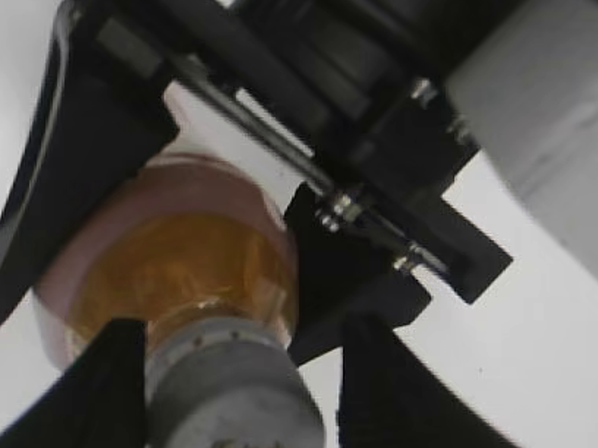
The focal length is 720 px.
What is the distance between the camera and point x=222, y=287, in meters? About 0.141 m.
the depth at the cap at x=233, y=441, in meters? About 0.112 m.
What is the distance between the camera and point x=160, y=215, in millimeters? About 144 mm.
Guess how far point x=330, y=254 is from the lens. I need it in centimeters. About 19.0 cm.
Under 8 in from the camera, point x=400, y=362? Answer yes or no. Yes.
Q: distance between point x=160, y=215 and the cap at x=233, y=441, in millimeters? About 51 mm.
